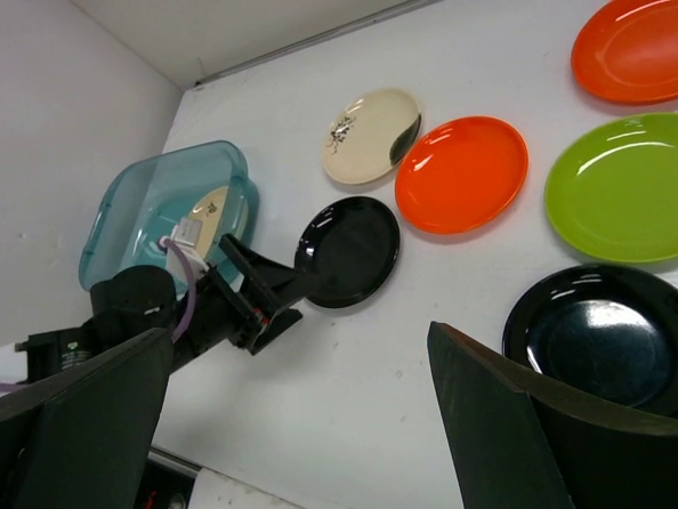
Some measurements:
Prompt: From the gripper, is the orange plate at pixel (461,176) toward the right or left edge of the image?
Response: right

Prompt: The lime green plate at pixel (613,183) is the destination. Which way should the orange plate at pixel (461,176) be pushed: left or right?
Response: right

